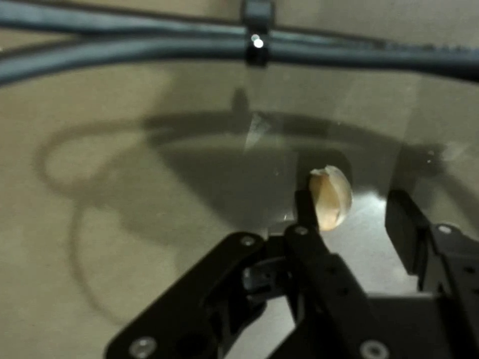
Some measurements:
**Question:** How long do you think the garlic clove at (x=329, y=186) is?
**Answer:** 2.7 centimetres

